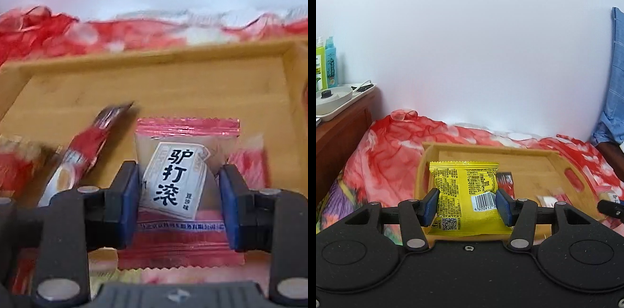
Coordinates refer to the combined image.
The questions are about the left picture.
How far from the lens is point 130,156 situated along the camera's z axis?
1.148 ft

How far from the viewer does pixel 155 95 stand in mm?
412

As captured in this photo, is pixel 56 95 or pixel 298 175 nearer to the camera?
pixel 298 175

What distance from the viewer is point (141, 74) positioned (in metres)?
0.445

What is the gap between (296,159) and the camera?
30.4 centimetres

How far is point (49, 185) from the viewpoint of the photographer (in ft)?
1.016

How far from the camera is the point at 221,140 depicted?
0.155 meters

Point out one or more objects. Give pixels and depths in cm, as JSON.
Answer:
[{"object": "tray", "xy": [164, 80], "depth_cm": 42.7}, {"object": "dark red stick sachet", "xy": [92, 146], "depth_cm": 33.8}, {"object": "red packet", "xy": [4, 171], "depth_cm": 30.9}]

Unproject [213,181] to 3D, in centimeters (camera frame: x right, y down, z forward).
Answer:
(2.1, 1.0, 14.2)

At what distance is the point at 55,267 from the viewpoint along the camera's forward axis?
69mm

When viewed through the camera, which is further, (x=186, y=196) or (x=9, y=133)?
(x=9, y=133)

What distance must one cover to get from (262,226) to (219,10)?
613mm

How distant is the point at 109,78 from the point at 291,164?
235mm

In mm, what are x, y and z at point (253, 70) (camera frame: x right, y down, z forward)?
(103, -85, 409)

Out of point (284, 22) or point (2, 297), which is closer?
point (2, 297)

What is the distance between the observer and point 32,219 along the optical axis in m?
0.095

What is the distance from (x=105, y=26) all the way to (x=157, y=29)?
7.9cm

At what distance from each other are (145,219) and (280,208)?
5.7cm
